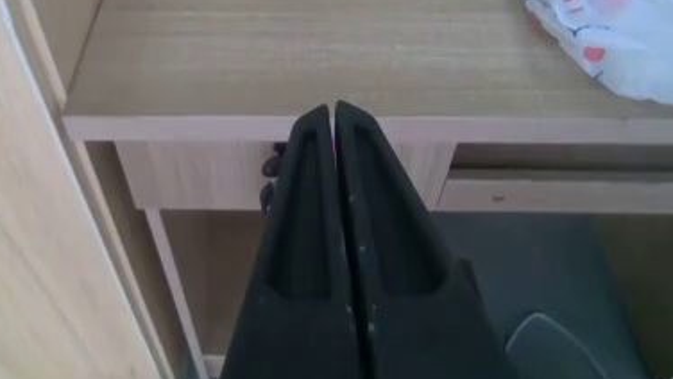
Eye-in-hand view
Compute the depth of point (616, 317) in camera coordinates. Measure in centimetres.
109.3 cm

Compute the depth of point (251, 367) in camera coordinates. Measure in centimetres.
7.1 cm

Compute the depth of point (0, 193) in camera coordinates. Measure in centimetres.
47.9 cm

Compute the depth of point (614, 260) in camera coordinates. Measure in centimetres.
111.9 cm

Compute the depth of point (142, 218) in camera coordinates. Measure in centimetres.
61.9 cm

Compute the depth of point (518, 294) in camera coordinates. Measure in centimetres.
109.8 cm

